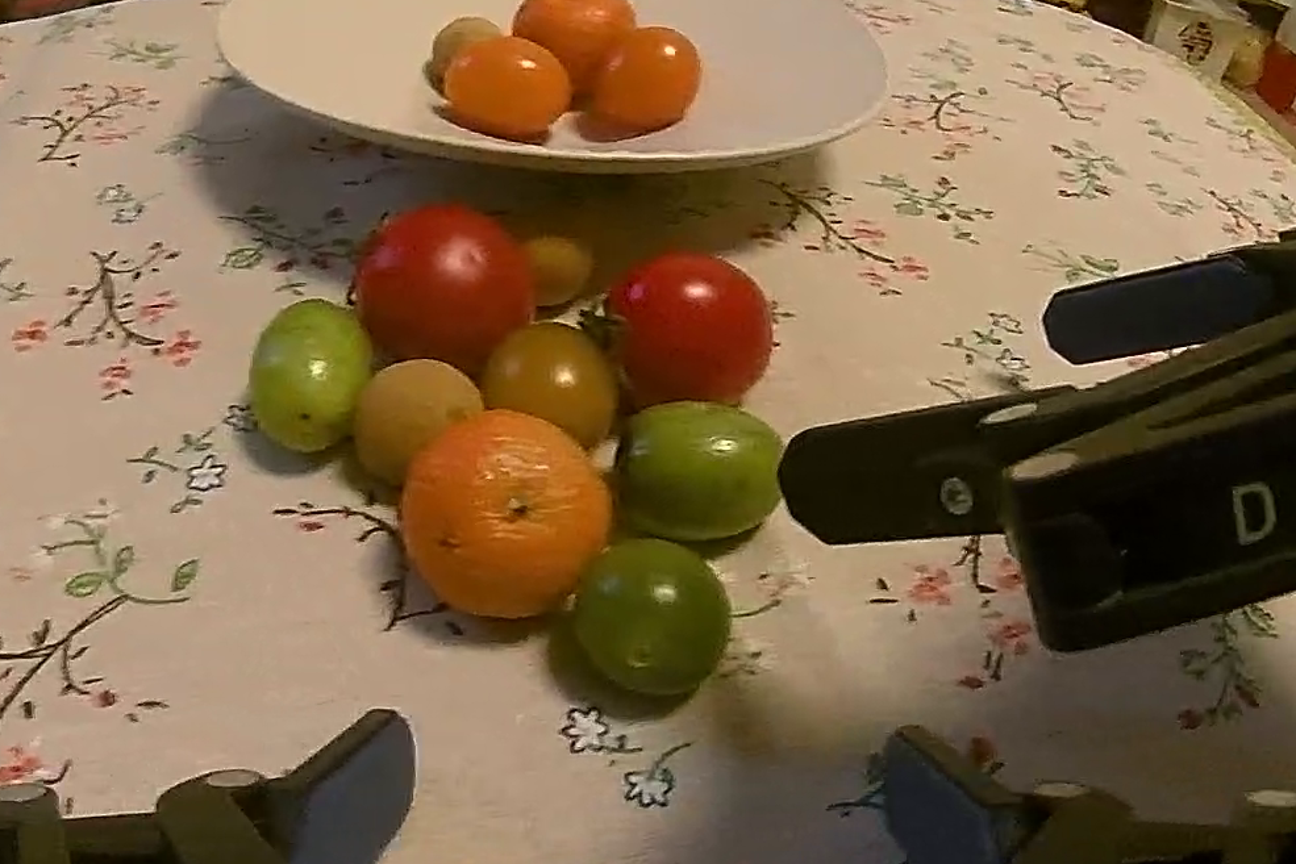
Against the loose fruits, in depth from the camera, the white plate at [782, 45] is farther.
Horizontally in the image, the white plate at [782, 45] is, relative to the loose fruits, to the right.
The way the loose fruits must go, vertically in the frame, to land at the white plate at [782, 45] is up.
